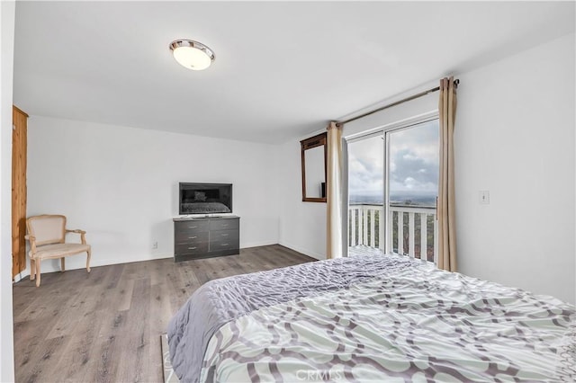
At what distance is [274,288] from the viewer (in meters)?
1.40

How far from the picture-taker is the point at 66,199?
372 centimetres

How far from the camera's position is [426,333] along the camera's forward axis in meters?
0.95

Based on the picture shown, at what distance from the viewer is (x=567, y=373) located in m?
0.72

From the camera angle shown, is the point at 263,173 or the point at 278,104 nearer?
the point at 278,104

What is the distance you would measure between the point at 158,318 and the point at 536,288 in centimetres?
326

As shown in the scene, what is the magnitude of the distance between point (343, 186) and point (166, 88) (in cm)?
274

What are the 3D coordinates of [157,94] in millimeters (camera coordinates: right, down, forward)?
(-1502, -1117, 2734)

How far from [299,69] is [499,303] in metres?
2.17

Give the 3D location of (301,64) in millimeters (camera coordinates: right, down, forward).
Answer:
(123, -1124, 2090)

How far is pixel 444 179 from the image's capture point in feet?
7.60

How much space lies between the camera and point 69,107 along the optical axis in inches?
125

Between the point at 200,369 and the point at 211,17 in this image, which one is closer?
the point at 200,369

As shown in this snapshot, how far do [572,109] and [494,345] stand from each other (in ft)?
6.22

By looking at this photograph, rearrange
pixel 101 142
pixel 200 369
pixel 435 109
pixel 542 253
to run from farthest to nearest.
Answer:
pixel 101 142 → pixel 435 109 → pixel 542 253 → pixel 200 369

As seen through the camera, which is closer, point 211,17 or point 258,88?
point 211,17

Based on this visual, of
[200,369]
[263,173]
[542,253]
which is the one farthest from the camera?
[263,173]

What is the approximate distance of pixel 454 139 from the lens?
2.33m

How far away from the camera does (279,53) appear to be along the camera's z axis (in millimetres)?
1924

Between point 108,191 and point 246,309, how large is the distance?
406 cm

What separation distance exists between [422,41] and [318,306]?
1991 mm

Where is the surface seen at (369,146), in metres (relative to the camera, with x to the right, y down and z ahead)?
(1.27, -0.69, 3.68)

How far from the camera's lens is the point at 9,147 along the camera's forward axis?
3.71 feet
